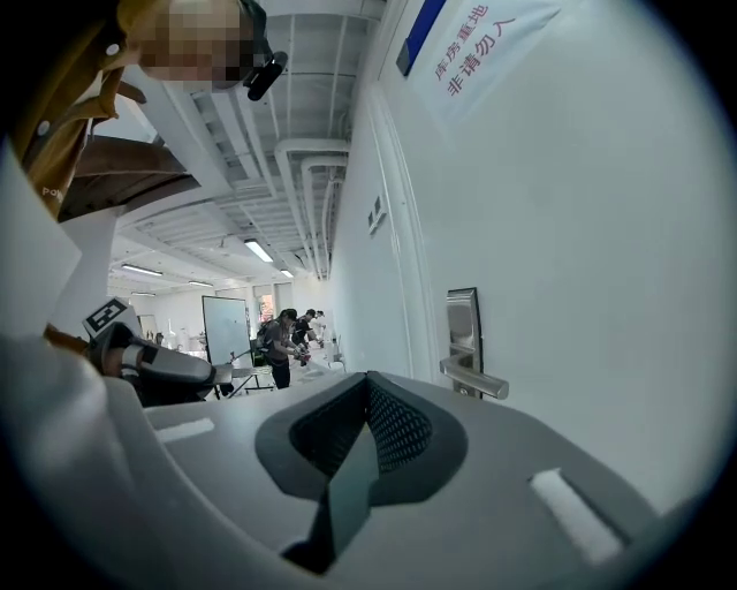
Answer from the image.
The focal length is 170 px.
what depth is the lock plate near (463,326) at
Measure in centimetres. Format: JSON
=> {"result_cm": 28.2}
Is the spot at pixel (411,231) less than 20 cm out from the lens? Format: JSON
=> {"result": false}
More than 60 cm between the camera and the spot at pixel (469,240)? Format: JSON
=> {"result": false}
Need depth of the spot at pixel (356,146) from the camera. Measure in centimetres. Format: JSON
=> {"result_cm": 85.3}
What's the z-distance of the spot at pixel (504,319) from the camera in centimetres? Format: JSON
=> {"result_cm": 20.6}
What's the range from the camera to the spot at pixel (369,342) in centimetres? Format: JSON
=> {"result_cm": 102.2}
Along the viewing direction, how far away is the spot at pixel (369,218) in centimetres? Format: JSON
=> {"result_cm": 75.8}
